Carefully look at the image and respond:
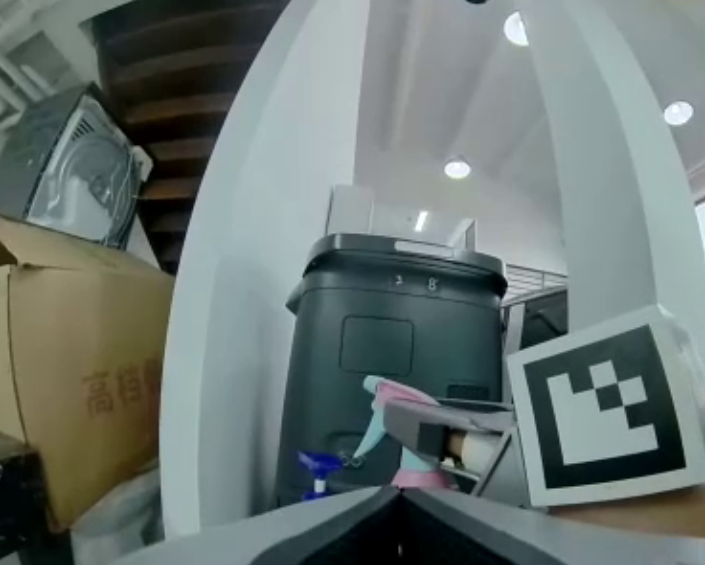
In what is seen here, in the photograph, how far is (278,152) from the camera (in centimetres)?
85.3

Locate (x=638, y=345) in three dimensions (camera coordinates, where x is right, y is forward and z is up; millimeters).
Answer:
(97, 70, -16)

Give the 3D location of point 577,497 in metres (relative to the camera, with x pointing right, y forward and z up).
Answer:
(0.079, 0.065, -0.072)

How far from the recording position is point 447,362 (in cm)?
59.9

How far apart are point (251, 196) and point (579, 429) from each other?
758mm

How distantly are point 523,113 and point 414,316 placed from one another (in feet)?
20.615

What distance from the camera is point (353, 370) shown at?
1.942 feet

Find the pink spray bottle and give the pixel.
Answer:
[424,479]

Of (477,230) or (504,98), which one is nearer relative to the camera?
(504,98)

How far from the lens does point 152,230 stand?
6.917 feet

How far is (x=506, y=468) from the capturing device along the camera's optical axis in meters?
0.100

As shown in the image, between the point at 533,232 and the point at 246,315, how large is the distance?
688.0cm

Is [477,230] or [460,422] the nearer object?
[460,422]

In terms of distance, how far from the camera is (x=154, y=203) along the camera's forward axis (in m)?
2.028

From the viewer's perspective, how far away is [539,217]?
19.267 ft

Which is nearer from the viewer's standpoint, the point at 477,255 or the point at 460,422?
the point at 460,422

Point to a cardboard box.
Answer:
(43, 372)

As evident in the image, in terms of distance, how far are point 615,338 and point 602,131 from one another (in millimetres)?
705

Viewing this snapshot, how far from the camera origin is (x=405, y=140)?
5848 mm
